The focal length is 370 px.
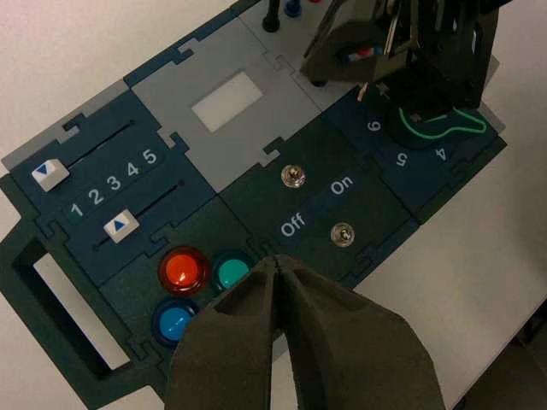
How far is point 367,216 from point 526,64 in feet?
0.960

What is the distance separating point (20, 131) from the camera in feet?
1.068

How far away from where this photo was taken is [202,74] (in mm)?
269

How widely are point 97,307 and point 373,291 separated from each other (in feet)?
0.773

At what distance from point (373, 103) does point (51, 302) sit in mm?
266

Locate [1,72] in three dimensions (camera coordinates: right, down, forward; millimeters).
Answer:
(-257, -126, 333)

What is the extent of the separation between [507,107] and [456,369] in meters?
0.268

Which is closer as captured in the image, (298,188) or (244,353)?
(244,353)

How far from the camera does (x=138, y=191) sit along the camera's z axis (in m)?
0.246

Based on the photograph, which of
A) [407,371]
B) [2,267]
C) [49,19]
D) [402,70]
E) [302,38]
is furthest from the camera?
[49,19]

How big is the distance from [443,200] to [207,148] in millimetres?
176

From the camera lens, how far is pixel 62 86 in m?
0.339

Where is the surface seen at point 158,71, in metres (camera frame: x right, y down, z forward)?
(-0.084, -0.097, 0.264)

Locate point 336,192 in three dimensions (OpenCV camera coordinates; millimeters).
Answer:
(44, -9, 267)

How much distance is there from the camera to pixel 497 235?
37.3cm

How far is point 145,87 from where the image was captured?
0.261 meters

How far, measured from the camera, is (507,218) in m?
0.377

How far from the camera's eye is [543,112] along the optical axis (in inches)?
15.79

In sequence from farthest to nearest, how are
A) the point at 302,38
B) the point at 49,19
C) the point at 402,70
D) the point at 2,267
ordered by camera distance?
1. the point at 49,19
2. the point at 302,38
3. the point at 2,267
4. the point at 402,70

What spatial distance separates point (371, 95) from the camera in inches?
11.25

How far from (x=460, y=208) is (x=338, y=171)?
0.171 meters

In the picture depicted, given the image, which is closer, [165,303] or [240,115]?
[165,303]
